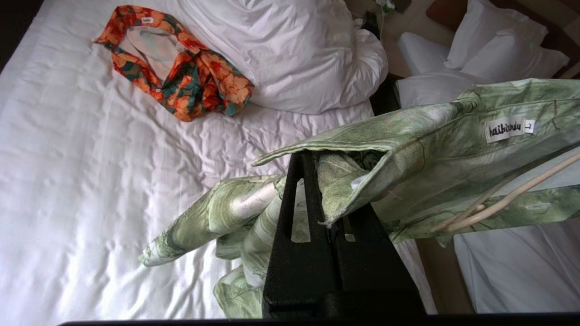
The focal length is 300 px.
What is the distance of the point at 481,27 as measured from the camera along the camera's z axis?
172.0cm

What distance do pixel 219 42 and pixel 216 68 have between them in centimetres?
9.4

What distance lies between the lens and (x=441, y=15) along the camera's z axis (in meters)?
1.961

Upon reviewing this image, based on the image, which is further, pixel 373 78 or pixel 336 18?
pixel 373 78

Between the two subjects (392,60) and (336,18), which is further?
(392,60)

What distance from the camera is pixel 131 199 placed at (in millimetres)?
660

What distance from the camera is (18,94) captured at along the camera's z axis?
2.207 ft

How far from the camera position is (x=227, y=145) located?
0.861 meters

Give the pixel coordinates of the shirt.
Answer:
[435, 150]

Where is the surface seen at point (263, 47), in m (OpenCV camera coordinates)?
(-0.083, -0.360, 0.879)

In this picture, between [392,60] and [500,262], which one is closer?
[500,262]

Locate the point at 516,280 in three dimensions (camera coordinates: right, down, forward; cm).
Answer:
(90.2, 45.5, 115.5)

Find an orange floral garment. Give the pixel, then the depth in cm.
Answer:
(181, 68), 79.1 cm

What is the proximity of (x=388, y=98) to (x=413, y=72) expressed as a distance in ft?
0.782

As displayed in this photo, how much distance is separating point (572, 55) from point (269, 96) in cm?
255.0

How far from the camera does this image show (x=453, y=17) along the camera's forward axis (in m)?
1.990

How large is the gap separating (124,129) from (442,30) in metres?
2.209

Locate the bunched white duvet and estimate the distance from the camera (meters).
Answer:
(294, 54), 0.905 meters

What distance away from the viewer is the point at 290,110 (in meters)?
1.033

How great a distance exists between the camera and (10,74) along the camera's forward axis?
2.269ft
